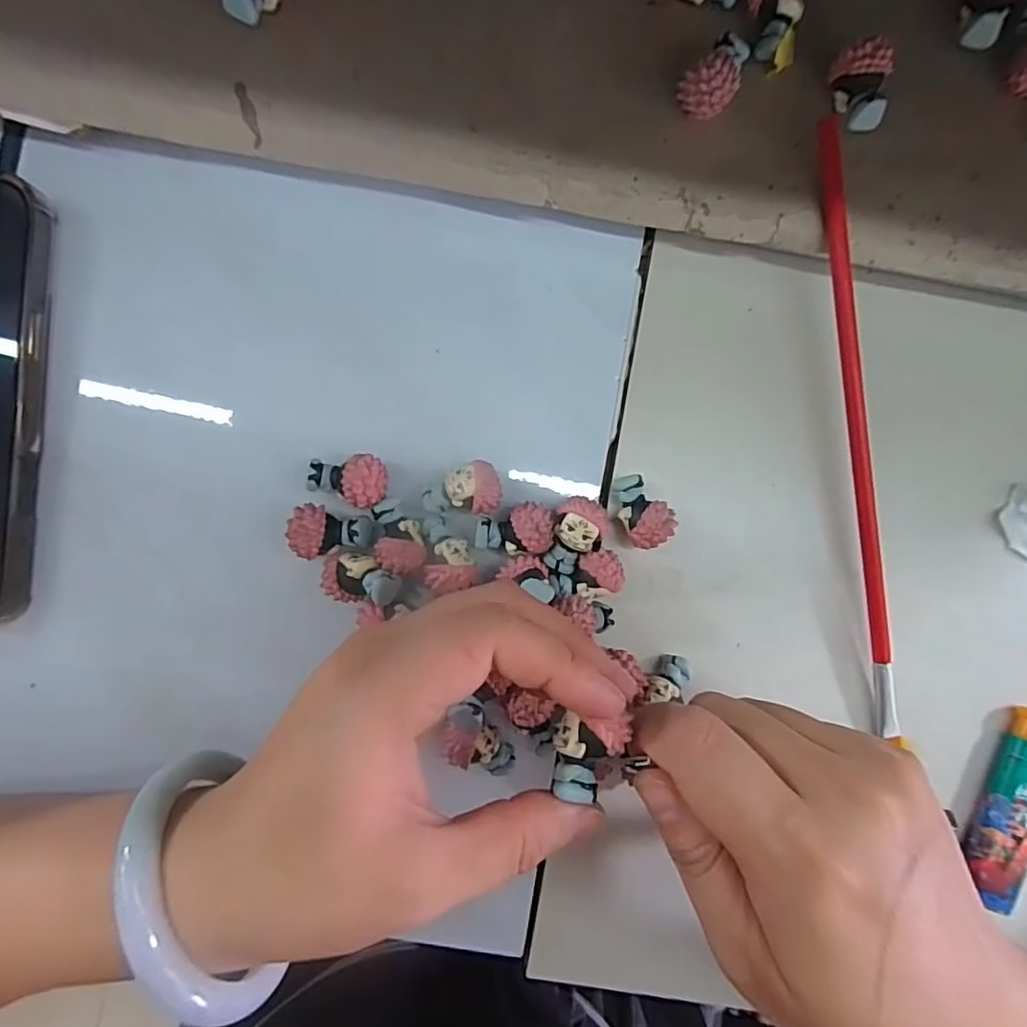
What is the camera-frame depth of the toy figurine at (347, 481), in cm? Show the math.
Edge pixels: (306, 482), (388, 482)
Real size across the view ~ 3.1 cm
Size in pixels = 388 - 306 = 82 px
Focal length ~ 560 px
Depth = focal length * real size / size in pixels = 560 * 3.1 / 82 = 21.2 cm
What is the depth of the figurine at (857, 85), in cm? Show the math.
Edge pixels: (867, 37), (852, 133)
Real size across the view ~ 3.6 cm
Size in pixels = sqrt((867 - 852)**2 + (133 - 37)**2) = 97 px
Depth = focal length * real size / size in pixels = 560 * 3.6 / 97 = 20.8 cm
